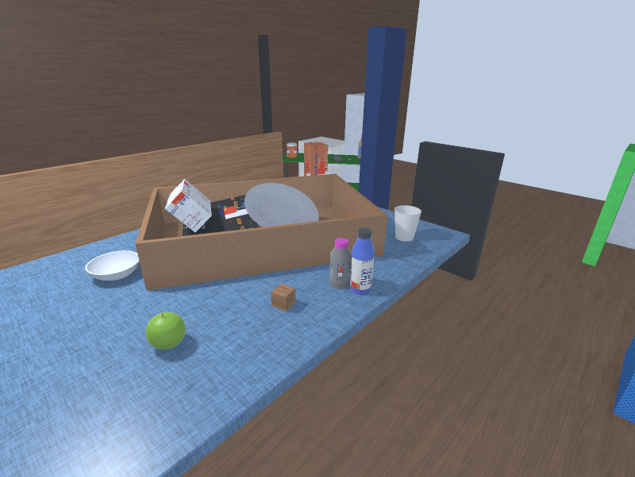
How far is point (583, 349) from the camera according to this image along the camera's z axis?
195.6 centimetres

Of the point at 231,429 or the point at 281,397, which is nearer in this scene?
the point at 231,429

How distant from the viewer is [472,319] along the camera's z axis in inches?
85.76

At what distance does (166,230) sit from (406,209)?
0.739 metres

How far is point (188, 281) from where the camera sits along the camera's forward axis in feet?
2.763

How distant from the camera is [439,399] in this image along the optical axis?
5.426 ft

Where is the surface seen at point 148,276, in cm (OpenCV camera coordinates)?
(-38.2, 8.5, 80.7)

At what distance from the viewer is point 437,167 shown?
8.078 feet

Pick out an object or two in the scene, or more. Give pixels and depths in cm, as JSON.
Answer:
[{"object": "cube", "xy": [283, 297], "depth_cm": 74.3}, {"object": "plate", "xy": [279, 205], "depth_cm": 105.2}, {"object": "cup", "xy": [406, 222], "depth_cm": 102.7}, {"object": "bowl", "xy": [113, 265], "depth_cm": 90.5}]

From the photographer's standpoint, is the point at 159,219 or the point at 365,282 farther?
the point at 159,219

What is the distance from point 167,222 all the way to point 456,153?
1900 millimetres

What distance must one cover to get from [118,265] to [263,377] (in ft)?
1.774

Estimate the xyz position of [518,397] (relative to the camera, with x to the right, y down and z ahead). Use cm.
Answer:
(93.9, 73.9, 167.0)

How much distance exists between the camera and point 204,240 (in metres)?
0.811

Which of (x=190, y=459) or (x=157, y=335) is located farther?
(x=157, y=335)

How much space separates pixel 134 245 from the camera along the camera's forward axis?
1022 mm

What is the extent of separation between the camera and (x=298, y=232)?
87.3cm

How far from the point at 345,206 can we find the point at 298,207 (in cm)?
18.5
